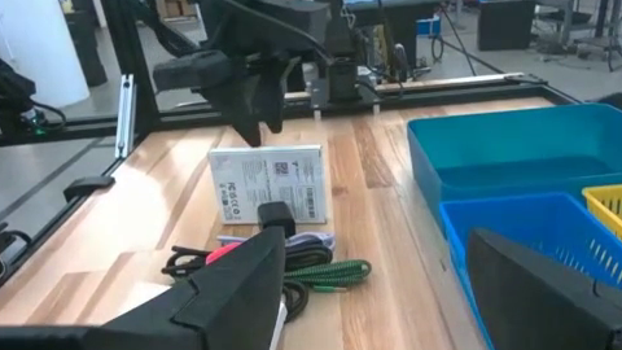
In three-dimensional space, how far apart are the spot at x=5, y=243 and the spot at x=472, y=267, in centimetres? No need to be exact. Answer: Roughly 49 centimetres.
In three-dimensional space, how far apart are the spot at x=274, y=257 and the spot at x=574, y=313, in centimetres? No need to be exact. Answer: Roughly 6 centimetres.
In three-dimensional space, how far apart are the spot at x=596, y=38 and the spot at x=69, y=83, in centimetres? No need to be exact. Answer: Roughly 475 centimetres.
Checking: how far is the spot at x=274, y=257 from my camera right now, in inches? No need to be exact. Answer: Estimated at 4 inches.
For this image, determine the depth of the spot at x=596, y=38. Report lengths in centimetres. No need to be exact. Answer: 370 centimetres.
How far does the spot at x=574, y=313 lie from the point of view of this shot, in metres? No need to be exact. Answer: The depth is 0.06 metres.
